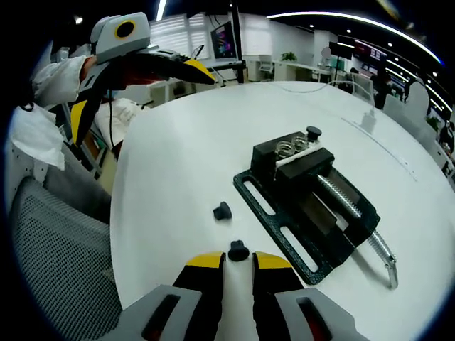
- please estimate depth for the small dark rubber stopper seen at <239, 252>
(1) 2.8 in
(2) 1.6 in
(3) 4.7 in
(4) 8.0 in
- (3) 4.7 in
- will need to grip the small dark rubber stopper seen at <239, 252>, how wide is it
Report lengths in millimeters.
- 16 mm.
